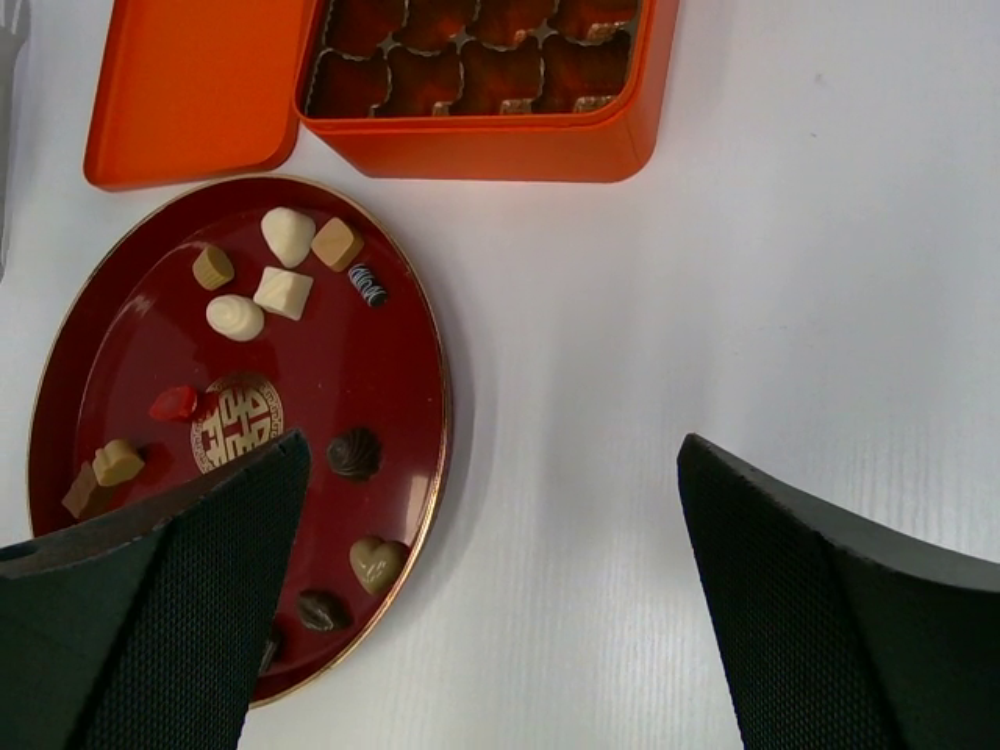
Is the chocolate seen at (x=352, y=453) located at the right of the gripper, in this picture? Yes or no? -> No.
How far do the fingertips need to slide left or right to match up with the orange lid seen at (x=192, y=102)? -> Left: 220 mm.
side-to-side offset of the gold emblem seen at (x=244, y=417) from fingertips -> Left: 152 mm.
what's the side-to-side gap from the fingers to the red plate seen at (x=355, y=366) -> Left: 80 mm.
Approach-axis distance from fingertips to the red plate seen at (x=355, y=366), please. -> 142 mm.
